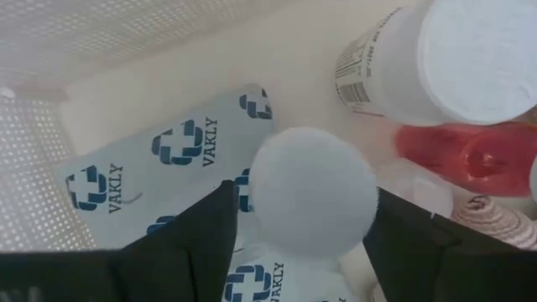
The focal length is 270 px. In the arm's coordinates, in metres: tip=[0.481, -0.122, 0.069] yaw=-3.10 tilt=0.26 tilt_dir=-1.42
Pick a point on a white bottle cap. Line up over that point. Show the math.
White bottle cap: at (277, 197)
Spot straight below the gripper: (294, 196)
Gap right in the image ≈ -0.007 m
Gap up in the image ≈ 0.009 m
Image right, in the arm's axes = (cos(yaw), sin(yaw)) = (cos(-3.10), sin(-3.10)) = (-0.999, -0.042)
Image up, in the arm's axes = (-sin(yaw), cos(yaw)) = (0.042, -0.999)
Move = gap right × image right + gap up × image up = -0.007 × (-0.999, -0.042) + 0.009 × (0.042, -0.999) = (0.007, -0.009) m
Target = tip + move = (0.481, -0.122) + (0.007, -0.009) = (0.488, -0.131) m
Distance to move = √(0.007² + (-0.009)²) = 0.011 m
Lined up already (within 0.02 m)? 0.011 < 0.02, so yes
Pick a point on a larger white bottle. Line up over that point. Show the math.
Larger white bottle: at (454, 58)
Spot straight below the gripper: (294, 196)
Gap right in the image ≈ 0.044 m
Gap up in the image ≈ 0.048 m
Image right, in the arm's axes = (cos(yaw), sin(yaw)) = (cos(-3.10), sin(-3.10)) = (-0.999, -0.042)
Image up, in the arm's axes = (-sin(yaw), cos(yaw)) = (0.042, -0.999)
Move = gap right × image right + gap up × image up = 0.044 × (-0.999, -0.042) + 0.048 × (0.042, -0.999) = (-0.042, -0.050) m
Target = tip + move = (0.481, -0.122) + (-0.042, -0.050) = (0.439, -0.172) m
Distance to move = √((-0.042)² + (-0.050)²) = 0.065 m
Lined up already (within 0.02 m)? 0.065 ≥ 0.02, so no
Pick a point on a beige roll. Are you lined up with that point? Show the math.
Beige roll: at (495, 220)
Spot straight below the gripper: (294, 196)
Gap right in the image ≈ 0.116 m
Gap up in the image ≈ -0.024 m
Image right, in the arm's axes = (cos(yaw), sin(yaw)) = (cos(-3.10), sin(-3.10)) = (-0.999, -0.042)
Image up, in the arm's axes = (-sin(yaw), cos(yaw)) = (0.042, -0.999)
Move = gap right × image right + gap up × image up = 0.116 × (-0.999, -0.042) + (-0.024) × (0.042, -0.999) = (-0.117, 0.019) m
Target = tip + move = (0.481, -0.122) + (-0.117, 0.019) = (0.364, -0.103) m
Distance to move = √((-0.117)² + 0.019²) = 0.119 m
Lined up (within 0.02 m)? 0.119 ≥ 0.02, so no
